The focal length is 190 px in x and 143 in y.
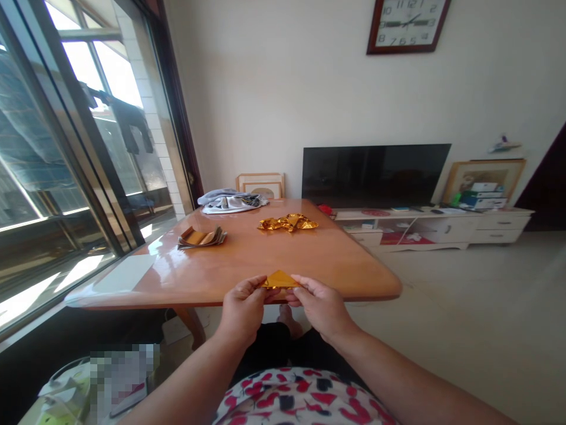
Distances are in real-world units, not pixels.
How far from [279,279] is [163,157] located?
5.782 feet

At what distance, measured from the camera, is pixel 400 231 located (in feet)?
6.678

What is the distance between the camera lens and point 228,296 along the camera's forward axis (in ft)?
1.027

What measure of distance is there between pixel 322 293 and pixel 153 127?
6.286 feet

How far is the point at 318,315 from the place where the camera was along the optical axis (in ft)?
0.935

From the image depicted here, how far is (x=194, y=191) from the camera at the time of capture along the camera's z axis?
167.3 cm

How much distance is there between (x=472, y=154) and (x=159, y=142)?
283.5 centimetres

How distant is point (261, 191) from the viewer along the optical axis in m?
1.995

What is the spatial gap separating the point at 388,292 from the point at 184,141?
5.881 ft

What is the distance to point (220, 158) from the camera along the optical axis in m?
1.914

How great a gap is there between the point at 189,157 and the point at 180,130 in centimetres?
25.9

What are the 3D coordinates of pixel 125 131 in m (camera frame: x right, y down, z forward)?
(-2.017, -1.372, 2.311)

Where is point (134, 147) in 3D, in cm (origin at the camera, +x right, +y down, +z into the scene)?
(-197.6, -114.4, 240.1)

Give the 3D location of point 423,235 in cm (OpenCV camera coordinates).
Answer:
(142.6, 31.8, 203.5)

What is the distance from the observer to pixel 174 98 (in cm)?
134.4

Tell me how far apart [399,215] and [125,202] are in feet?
6.812

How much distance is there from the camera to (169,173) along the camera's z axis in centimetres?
166.0

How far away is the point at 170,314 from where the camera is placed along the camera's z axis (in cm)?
114.3
